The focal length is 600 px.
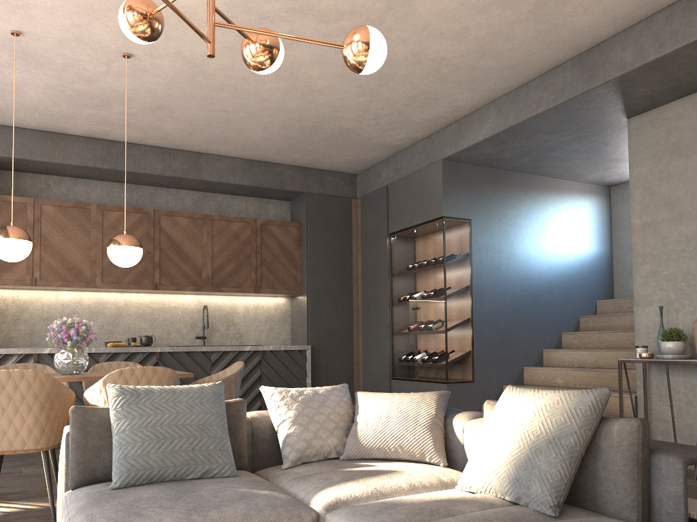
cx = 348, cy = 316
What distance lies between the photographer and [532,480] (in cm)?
203

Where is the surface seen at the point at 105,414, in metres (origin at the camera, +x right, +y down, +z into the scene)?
(-1.06, 0.43, 2.63)

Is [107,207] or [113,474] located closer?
[113,474]

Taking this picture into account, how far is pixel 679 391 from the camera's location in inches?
175

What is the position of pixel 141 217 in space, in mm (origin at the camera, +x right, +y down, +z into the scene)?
(-2182, -1042, 6327)

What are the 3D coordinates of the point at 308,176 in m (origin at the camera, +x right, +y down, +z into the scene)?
(-0.47, -1.65, 7.09)

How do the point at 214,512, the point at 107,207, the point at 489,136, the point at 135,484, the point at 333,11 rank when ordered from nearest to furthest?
the point at 214,512 → the point at 135,484 → the point at 333,11 → the point at 489,136 → the point at 107,207

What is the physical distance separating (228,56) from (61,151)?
2.46m

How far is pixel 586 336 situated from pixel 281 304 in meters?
3.50

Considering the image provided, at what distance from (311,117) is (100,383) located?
10.7 feet

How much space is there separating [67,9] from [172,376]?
2.39 m

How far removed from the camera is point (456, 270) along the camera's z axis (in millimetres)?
5886

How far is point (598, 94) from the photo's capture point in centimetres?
439

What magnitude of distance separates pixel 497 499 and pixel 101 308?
537 cm

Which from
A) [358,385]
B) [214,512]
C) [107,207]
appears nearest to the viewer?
[214,512]

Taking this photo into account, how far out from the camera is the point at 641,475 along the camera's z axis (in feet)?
6.45

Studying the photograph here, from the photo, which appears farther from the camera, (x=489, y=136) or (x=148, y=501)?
(x=489, y=136)

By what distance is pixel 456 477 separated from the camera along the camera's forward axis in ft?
8.67

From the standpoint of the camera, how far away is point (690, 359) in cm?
405

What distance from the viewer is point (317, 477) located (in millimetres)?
2605

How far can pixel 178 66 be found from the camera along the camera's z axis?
4.52 meters

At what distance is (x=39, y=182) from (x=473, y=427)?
17.8 feet

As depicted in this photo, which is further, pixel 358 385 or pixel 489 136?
pixel 358 385
